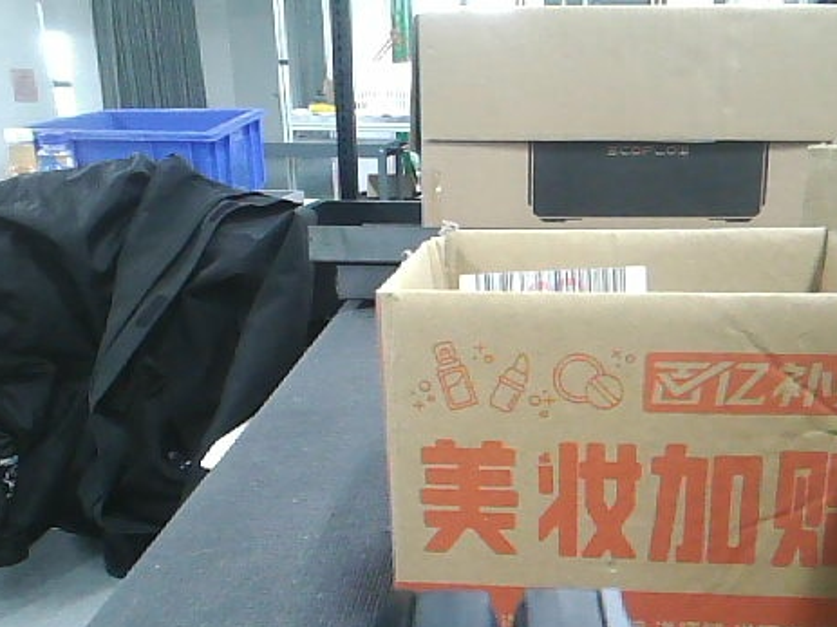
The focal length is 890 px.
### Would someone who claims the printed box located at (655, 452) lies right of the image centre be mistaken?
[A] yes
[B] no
B

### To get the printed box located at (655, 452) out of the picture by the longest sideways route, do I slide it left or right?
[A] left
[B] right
A

